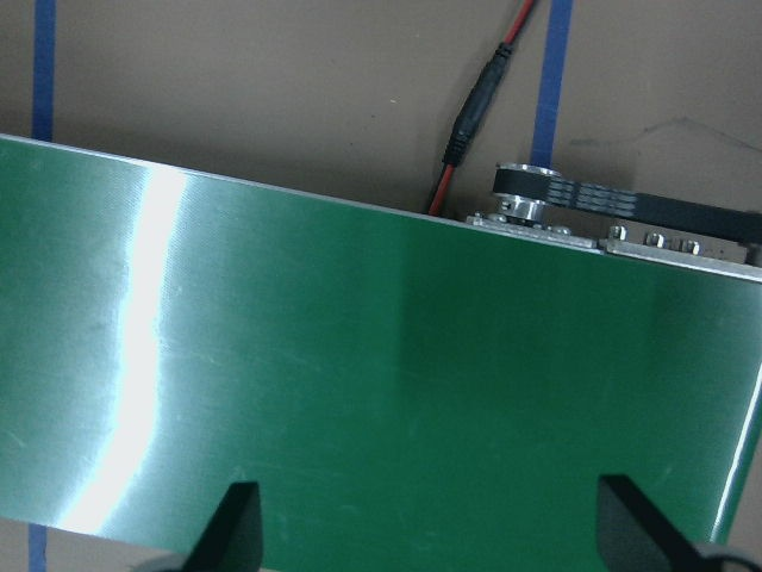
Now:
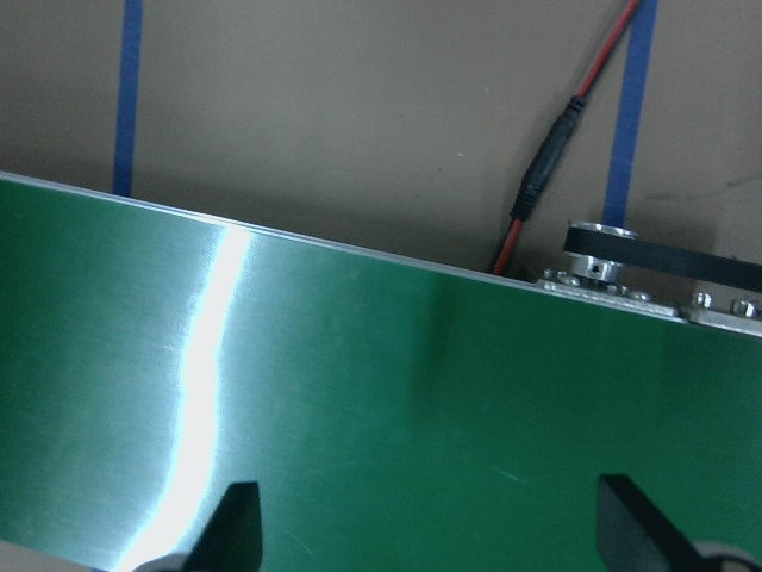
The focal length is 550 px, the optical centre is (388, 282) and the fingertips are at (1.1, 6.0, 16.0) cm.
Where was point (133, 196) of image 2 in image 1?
[54, 141]
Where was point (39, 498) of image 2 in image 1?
out of view
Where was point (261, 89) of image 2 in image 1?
[187, 33]
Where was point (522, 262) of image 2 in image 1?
[454, 207]
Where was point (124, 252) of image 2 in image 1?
[39, 198]
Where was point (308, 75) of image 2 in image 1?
[237, 19]
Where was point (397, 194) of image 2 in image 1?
[331, 141]
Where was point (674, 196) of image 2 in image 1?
[596, 141]
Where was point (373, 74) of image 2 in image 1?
[303, 19]
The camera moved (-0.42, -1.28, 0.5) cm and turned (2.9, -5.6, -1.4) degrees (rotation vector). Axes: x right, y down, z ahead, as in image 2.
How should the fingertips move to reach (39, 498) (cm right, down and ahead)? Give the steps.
Match in image 1: out of view, so can't triangulate
Depth ~ 22.3 cm
Right of the camera = (x - centre x) * depth / focal length = (39 - 388) * 22.3 / 550 = -14.2 cm
Down from the camera = (y - centre y) * depth / focal length = (498 - 282) * 22.3 / 550 = 8.8 cm
Offset = (right, down, depth) - fingertips = (-14.2, 8.8, 22.3) - (1.1, 6.0, 16.0) = (-15.3, 2.8, 6.3) cm
Would closing now pinch that exact spot? no
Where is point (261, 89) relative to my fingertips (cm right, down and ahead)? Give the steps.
Match in image 1: (187, 33)
Lens distortion: small, but the shift is too small to rely on once the turn is undone
Depth ~ 26.9 cm
Right of the camera = (x - centre x) * depth / focal length = (261 - 388) * 26.9 / 550 = -6.2 cm
Down from the camera = (y - centre y) * depth / focal length = (89 - 282) * 26.9 / 550 = -9.4 cm
Offset = (right, down, depth) - fingertips = (-6.2, -9.4, 26.9) - (1.1, 6.0, 16.0) = (-7.3, -15.4, 10.9) cm
Would closing now pinch that exact spot? no
